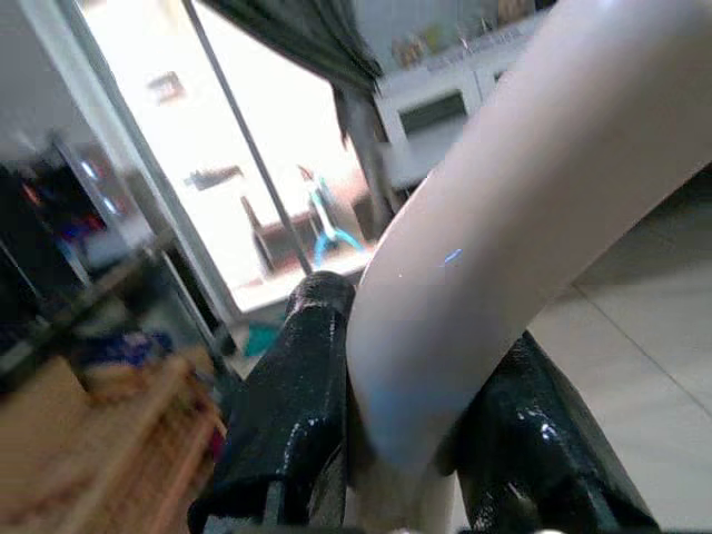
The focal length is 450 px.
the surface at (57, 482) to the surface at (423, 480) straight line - 1.126 m
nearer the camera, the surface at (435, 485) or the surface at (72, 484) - the surface at (435, 485)
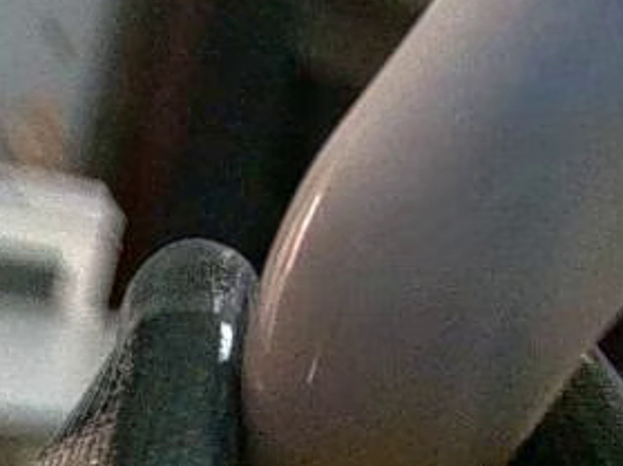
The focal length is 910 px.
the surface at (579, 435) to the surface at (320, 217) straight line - 0.023 m
